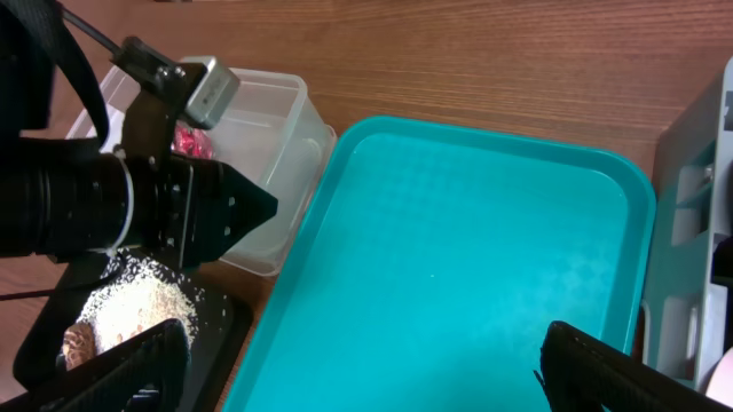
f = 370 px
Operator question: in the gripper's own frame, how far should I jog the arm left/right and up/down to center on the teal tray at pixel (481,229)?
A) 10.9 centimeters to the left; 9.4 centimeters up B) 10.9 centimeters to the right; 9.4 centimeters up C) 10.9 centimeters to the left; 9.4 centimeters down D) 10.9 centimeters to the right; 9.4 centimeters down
D) 10.9 centimeters to the right; 9.4 centimeters down
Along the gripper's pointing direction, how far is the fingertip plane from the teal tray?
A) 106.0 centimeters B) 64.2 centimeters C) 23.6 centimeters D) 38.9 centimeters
C) 23.6 centimeters
